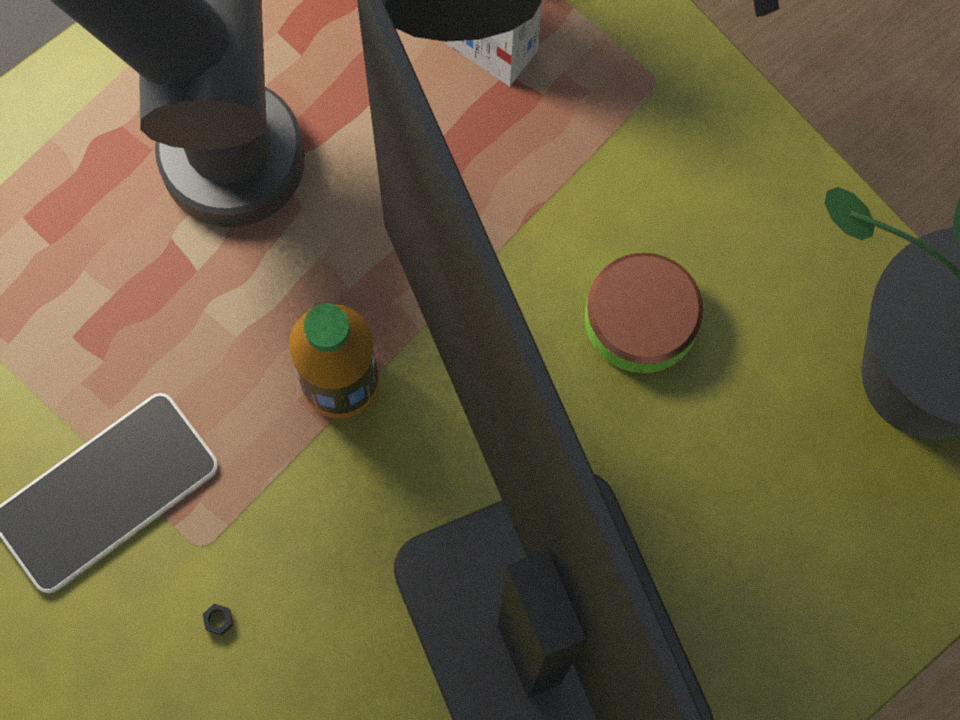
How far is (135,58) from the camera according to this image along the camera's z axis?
113.0 cm

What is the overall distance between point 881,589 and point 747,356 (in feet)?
0.641

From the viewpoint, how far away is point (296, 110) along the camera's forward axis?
139.5cm

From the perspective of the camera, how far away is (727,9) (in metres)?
2.370

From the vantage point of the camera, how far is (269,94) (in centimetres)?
136.1

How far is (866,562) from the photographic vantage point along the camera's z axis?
4.286 ft

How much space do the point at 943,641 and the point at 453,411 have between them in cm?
38.9

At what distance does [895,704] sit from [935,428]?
37.83 inches

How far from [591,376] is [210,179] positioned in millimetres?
318

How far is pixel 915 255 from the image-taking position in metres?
1.235

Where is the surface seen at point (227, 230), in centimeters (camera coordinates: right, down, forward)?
(-19.1, -9.8, 136.9)

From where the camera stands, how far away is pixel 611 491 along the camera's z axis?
1309 mm

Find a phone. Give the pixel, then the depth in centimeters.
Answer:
[105,493], 130.5 centimeters

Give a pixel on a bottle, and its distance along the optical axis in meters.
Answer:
(334, 360), 1.218 meters

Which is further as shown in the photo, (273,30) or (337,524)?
(273,30)

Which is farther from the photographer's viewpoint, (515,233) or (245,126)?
(515,233)

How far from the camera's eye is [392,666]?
128.3cm

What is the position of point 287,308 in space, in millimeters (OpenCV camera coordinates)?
(-144, -38, 1353)

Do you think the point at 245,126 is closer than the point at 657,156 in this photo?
Yes
